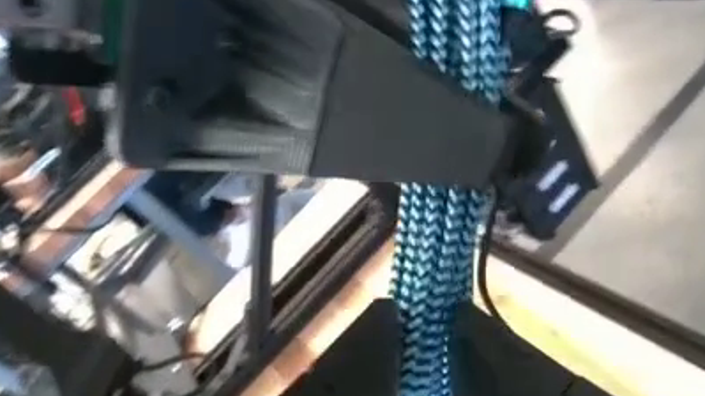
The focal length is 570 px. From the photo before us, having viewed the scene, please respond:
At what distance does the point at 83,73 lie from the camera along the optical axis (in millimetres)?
123

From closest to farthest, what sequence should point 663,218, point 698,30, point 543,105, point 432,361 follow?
1. point 432,361
2. point 543,105
3. point 663,218
4. point 698,30

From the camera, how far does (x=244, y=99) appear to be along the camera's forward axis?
11.8 centimetres

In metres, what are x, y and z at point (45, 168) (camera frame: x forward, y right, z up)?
(1.682, -0.881, 0.081)

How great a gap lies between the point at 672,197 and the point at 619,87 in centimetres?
60.6

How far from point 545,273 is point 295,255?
1.028 ft

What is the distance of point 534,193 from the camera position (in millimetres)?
708

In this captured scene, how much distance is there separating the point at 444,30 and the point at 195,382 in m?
0.591

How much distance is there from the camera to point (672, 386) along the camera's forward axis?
362 mm

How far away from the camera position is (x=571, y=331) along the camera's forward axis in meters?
0.435

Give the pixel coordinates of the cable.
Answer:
[439, 195]

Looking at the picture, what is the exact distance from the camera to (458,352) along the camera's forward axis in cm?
9.3

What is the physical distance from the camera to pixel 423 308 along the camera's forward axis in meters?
0.101

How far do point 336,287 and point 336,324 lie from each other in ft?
0.165

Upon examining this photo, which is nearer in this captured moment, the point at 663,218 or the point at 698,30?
the point at 663,218

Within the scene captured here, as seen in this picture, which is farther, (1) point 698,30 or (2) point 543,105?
(1) point 698,30

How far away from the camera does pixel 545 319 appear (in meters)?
0.457

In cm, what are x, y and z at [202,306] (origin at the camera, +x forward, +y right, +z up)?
(77.5, -20.3, -14.8)
